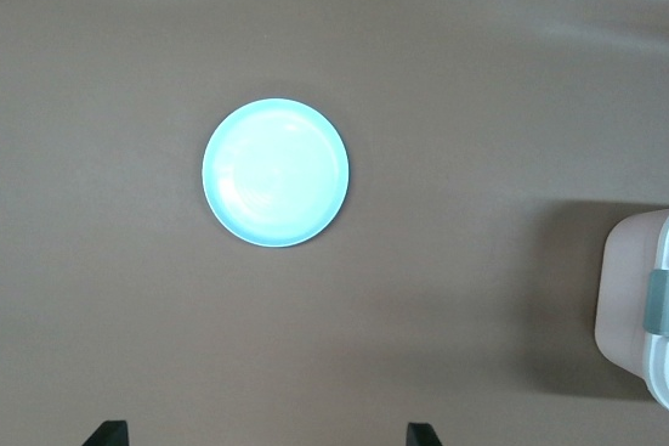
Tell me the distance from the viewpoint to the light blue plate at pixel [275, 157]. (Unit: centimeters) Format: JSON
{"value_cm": 60}
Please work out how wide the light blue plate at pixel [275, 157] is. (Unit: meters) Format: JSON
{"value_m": 0.18}
